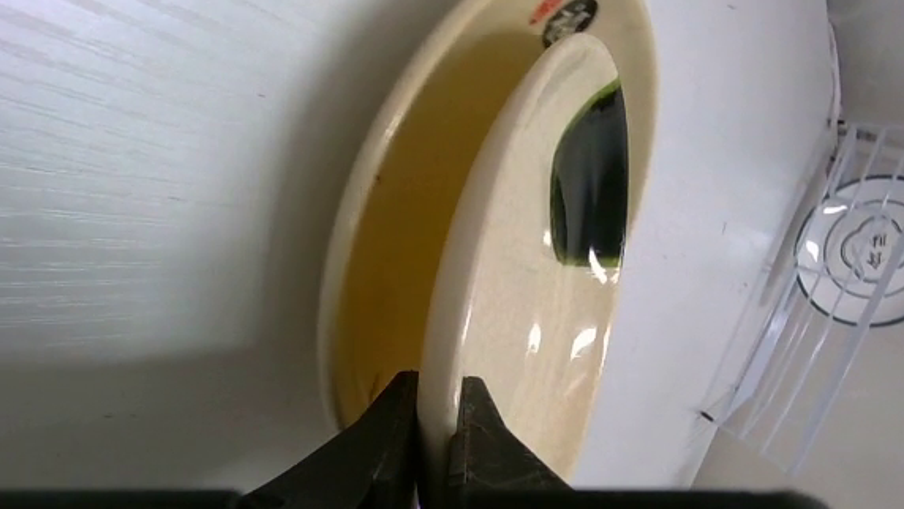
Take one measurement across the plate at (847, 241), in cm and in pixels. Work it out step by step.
True span ~ 18.3 cm
Edges: (877, 176), (877, 326)
Span in pixels = 326 - 176 = 150 px
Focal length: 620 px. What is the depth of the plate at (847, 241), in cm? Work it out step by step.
Depth = focal length * true span / span in pixels = 620 * 18.3 / 150 = 75.6 cm
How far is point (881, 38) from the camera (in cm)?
54.2
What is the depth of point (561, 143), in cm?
16.9
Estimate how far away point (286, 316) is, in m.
0.136
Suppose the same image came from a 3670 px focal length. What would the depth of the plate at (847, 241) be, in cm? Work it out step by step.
Depth = focal length * true span / span in pixels = 3670 * 18.3 / 150 = 447.7 cm
